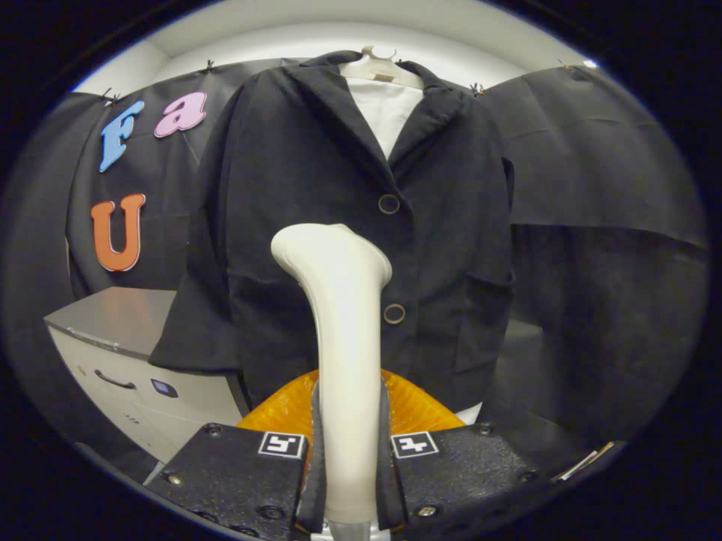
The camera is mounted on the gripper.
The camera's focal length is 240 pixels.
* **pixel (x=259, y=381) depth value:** 21 centimeters
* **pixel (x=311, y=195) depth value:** 22 centimeters
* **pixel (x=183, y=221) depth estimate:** 58 centimeters
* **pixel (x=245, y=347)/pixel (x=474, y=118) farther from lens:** pixel (x=474, y=118)
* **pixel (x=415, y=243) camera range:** 25 centimeters
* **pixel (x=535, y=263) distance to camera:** 71 centimeters
